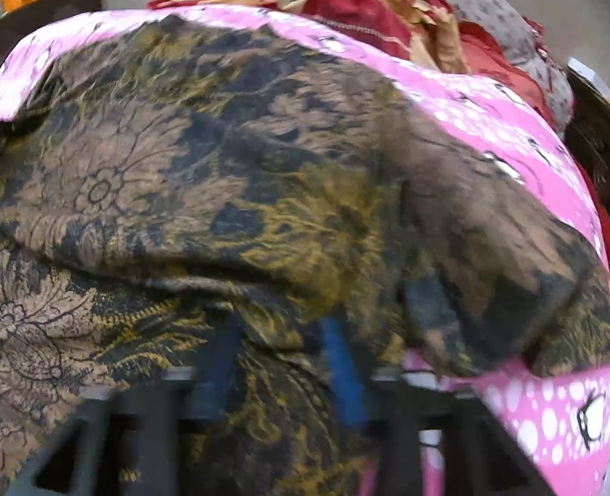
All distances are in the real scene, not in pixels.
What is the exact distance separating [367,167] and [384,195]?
21 mm

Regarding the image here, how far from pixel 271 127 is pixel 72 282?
0.465ft

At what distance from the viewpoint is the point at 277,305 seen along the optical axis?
119mm

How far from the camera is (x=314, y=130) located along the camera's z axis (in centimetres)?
15.6

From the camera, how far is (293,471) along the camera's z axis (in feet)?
0.260

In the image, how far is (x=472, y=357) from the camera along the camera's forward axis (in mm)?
95

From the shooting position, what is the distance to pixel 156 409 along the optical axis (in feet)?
0.192

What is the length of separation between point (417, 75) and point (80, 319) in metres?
0.403

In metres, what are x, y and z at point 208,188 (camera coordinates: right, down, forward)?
(-0.050, -0.031, 0.136)

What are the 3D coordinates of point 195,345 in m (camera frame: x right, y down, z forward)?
(-0.045, 0.041, 0.106)

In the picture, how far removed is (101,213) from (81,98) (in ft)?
0.485

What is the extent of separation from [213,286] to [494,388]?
163 mm

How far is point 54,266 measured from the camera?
0.102m

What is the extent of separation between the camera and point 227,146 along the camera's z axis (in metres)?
0.148

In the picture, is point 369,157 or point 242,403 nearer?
point 242,403

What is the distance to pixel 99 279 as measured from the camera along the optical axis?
108 mm

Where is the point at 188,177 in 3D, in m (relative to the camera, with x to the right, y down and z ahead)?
(-0.062, -0.038, 0.137)

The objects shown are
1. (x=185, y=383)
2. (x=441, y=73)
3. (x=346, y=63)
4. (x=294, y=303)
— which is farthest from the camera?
(x=441, y=73)

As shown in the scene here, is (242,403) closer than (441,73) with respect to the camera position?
Yes

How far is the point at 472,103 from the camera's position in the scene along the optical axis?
0.868 feet

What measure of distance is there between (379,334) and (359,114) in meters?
0.131

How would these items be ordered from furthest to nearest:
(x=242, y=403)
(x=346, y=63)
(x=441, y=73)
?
(x=441, y=73) → (x=346, y=63) → (x=242, y=403)

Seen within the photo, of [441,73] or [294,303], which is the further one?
[441,73]
